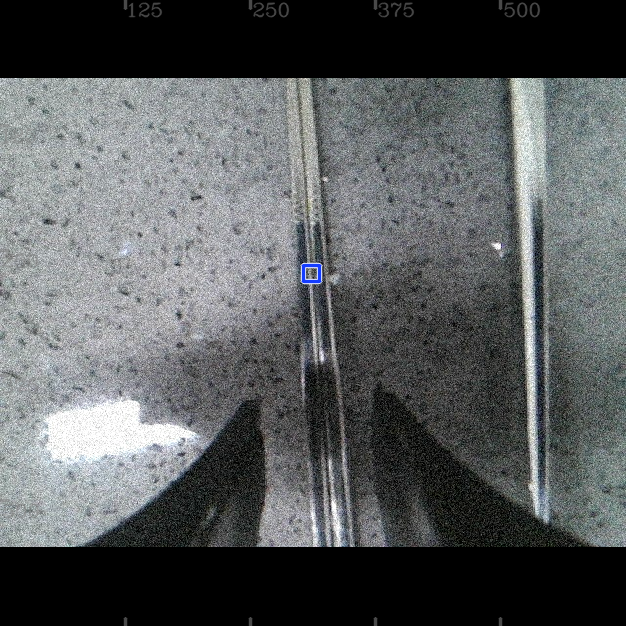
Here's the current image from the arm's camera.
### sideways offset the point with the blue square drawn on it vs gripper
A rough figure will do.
3 millimeters to the left

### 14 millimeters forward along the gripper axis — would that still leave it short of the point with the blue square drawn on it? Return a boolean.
true

